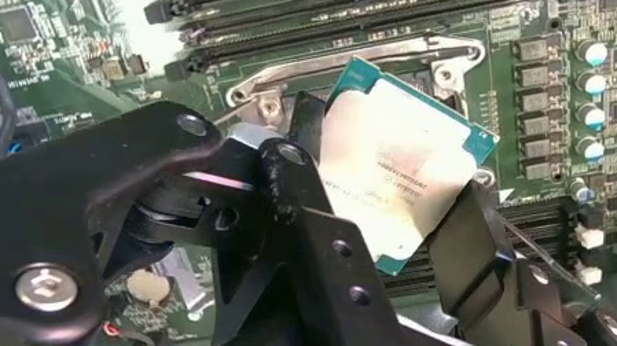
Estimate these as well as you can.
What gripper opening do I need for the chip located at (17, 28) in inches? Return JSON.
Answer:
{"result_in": 0.5}
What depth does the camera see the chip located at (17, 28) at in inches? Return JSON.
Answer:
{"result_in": 8.1}
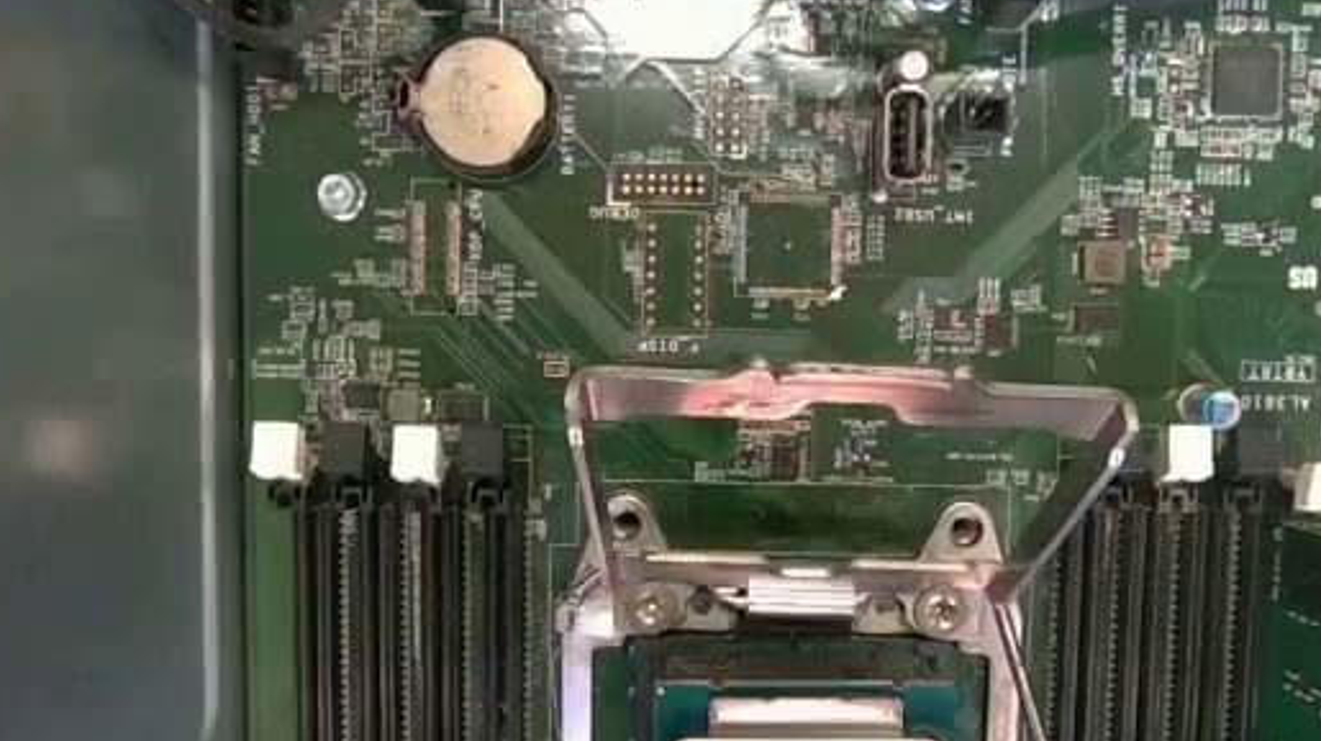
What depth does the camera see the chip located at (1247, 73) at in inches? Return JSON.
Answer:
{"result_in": 6.5}
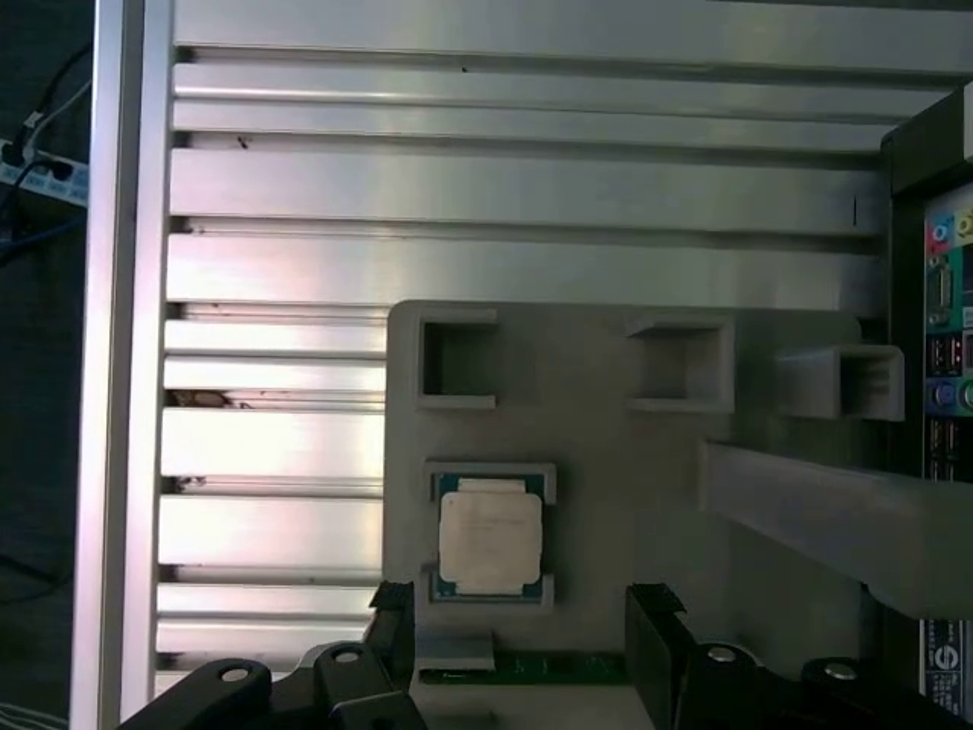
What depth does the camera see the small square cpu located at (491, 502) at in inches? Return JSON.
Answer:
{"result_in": 10.0}
